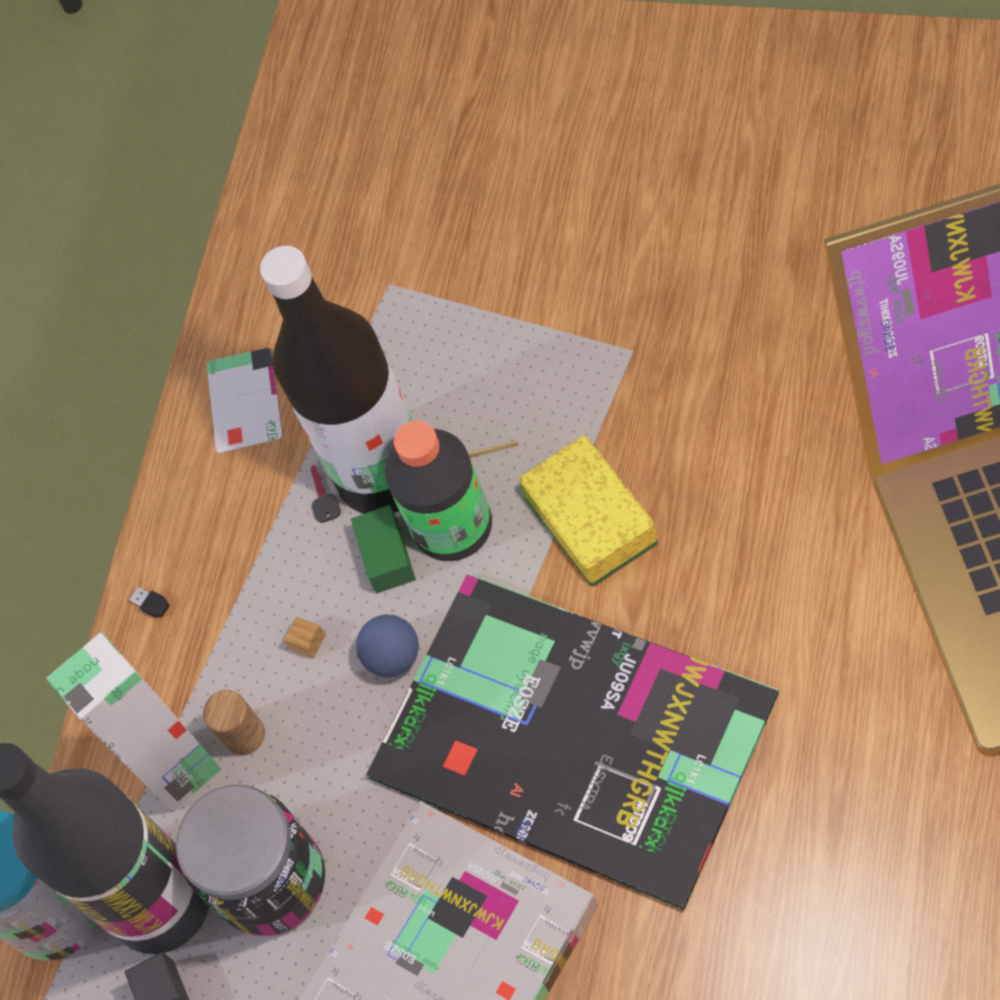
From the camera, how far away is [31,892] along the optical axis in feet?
4.617

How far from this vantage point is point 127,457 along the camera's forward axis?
2582mm

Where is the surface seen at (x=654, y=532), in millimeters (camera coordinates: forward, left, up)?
(1553, -114, -24)

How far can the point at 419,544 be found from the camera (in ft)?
5.209

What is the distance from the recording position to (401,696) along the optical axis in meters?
1.553

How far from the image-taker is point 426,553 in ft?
5.238

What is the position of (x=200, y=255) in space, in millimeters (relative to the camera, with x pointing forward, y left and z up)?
(2697, 384, 313)

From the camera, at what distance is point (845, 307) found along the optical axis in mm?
1460

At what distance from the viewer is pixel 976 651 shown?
1.482 metres

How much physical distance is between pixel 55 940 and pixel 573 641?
423 millimetres

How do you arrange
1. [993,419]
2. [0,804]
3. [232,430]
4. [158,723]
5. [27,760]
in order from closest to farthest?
[27,760]
[158,723]
[993,419]
[232,430]
[0,804]

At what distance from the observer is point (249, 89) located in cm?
280.2

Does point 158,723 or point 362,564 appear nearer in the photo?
point 158,723

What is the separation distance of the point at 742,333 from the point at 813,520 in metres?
0.171

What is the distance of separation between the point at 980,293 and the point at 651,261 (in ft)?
1.001

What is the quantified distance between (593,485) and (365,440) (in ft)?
0.575

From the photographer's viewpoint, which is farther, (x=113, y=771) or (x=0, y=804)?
(x=0, y=804)
